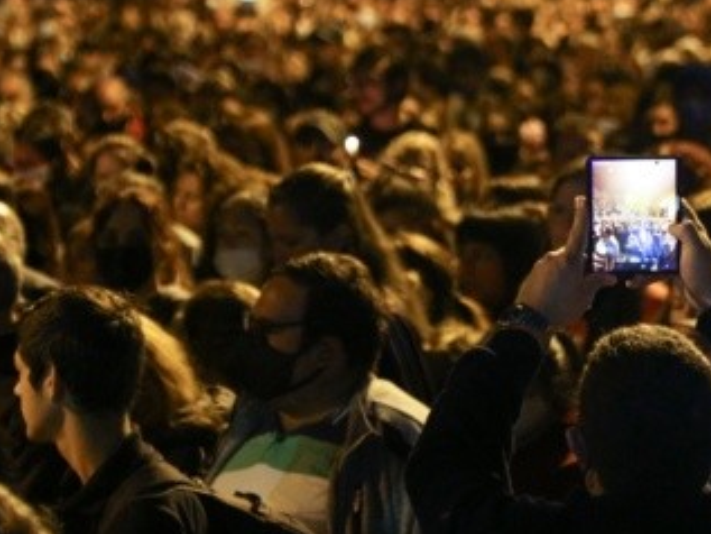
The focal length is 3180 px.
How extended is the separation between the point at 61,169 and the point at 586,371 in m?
8.51

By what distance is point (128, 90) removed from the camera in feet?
59.3

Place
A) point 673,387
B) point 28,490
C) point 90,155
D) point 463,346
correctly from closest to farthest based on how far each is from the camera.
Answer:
1. point 673,387
2. point 28,490
3. point 463,346
4. point 90,155

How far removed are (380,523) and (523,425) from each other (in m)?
0.83

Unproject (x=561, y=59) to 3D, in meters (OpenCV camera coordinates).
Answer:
(1.34, -1.35, 20.66)

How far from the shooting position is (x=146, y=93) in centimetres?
1766

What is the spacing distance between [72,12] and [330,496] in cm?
2245

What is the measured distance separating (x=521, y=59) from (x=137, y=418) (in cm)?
1383

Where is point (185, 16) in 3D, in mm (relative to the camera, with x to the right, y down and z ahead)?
(-1441, -2114, 26885)

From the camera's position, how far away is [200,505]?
19.0 ft

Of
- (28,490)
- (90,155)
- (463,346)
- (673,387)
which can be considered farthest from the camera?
(90,155)

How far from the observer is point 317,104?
1727cm

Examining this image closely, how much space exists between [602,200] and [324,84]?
12.3m

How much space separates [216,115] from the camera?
15.6 m

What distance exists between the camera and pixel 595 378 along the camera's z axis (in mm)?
5342

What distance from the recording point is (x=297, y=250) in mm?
9226

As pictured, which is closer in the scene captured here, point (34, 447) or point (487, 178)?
point (34, 447)

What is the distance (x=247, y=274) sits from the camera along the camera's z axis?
10.5m

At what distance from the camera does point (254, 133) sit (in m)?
14.0

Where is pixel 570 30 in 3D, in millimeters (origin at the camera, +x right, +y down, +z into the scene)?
(1735, -1906, 25625)

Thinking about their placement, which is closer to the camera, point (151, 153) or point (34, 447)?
point (34, 447)

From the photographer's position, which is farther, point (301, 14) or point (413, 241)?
point (301, 14)

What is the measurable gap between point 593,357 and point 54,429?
1316mm
